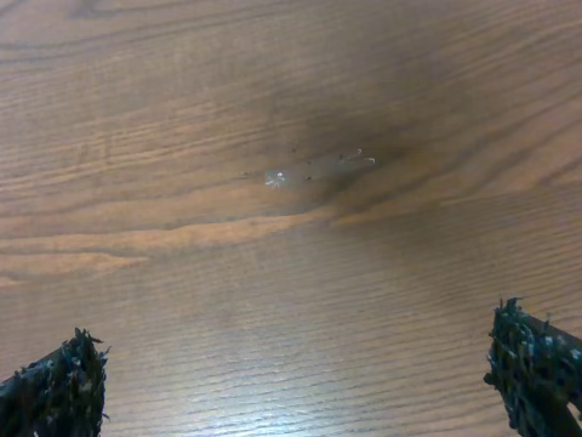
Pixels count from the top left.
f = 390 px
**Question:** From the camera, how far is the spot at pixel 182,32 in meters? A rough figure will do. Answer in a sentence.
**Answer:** The camera's distance to the spot at pixel 182,32 comes out to 0.34 m.

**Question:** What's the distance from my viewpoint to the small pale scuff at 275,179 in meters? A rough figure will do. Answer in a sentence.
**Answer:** The z-distance from the camera to the small pale scuff at 275,179 is 0.30 m.

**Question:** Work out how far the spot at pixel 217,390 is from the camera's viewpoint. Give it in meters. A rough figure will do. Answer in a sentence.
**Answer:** Looking through the camera, the spot at pixel 217,390 is about 0.27 m away.

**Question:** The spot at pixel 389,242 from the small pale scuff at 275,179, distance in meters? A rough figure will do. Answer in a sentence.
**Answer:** The distance from the spot at pixel 389,242 to the small pale scuff at 275,179 is 0.10 m.

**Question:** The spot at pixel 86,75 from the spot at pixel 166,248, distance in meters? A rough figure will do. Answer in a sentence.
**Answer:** The straight-line distance between the spot at pixel 86,75 and the spot at pixel 166,248 is 0.18 m.

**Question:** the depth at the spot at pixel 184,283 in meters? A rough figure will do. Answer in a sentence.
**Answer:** From the lens, the spot at pixel 184,283 is about 0.29 m away.

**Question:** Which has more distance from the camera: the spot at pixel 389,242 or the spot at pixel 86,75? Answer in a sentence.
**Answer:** Checking the spot at pixel 86,75 against the spot at pixel 389,242, the farther from the camera turns out to be the spot at pixel 86,75.

